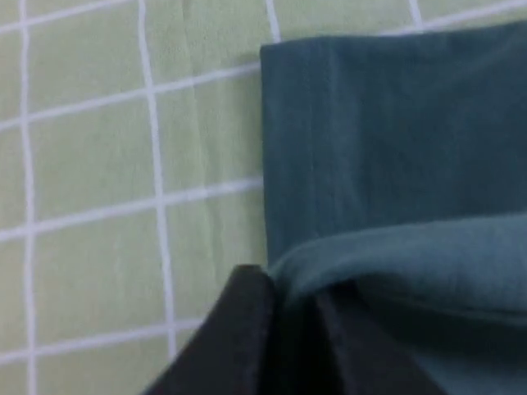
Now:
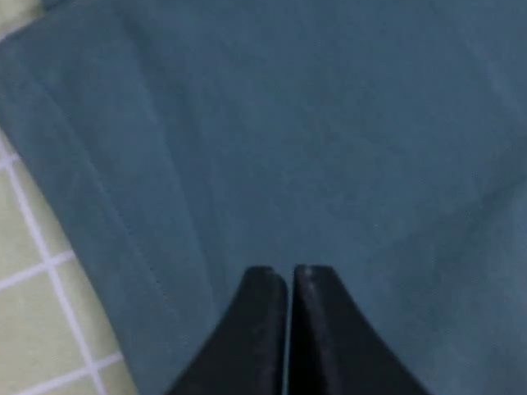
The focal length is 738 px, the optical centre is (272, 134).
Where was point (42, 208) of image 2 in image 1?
hidden
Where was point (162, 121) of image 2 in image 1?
hidden
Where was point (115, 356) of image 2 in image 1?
out of view
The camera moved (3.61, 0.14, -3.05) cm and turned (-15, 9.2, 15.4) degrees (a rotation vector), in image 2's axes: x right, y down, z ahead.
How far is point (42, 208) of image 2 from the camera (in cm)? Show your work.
Match in image 1: hidden, so can't triangulate
Depth by eye ≈ 27.4 cm
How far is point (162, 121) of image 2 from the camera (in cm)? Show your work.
Match in image 1: hidden, so can't triangulate
Depth by eye ≈ 26.4 cm
